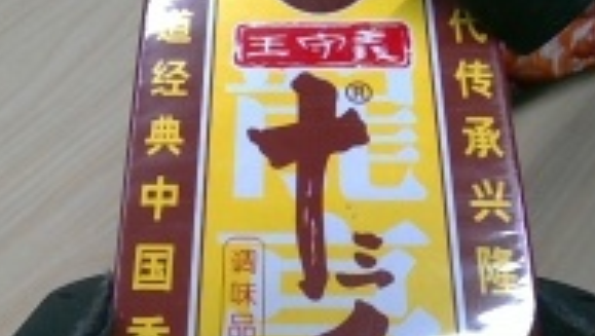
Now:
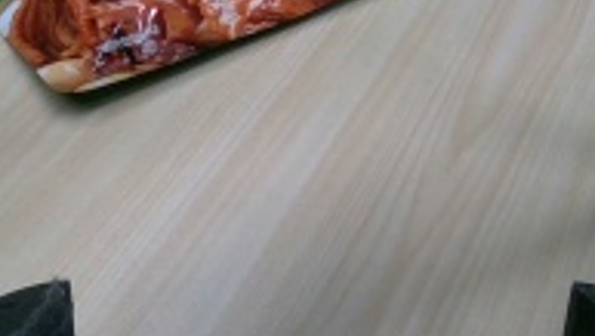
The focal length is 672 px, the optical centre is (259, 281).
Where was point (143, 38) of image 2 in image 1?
hidden
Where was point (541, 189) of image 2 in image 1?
out of view
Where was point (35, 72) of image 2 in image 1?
hidden
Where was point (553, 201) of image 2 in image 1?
out of view
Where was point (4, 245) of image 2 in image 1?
hidden
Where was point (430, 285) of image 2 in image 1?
out of view
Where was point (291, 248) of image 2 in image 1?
out of view
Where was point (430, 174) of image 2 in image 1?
out of view
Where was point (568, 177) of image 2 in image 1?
out of view
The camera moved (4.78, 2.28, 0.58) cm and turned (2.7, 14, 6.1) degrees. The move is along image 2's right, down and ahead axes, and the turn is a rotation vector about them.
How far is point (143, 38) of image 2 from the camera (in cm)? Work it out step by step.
In image 1: hidden, so can't triangulate
Depth by eye ≈ 25.2 cm
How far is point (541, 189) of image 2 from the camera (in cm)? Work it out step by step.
In image 1: out of view, so can't triangulate
Depth by eye ≈ 21.0 cm
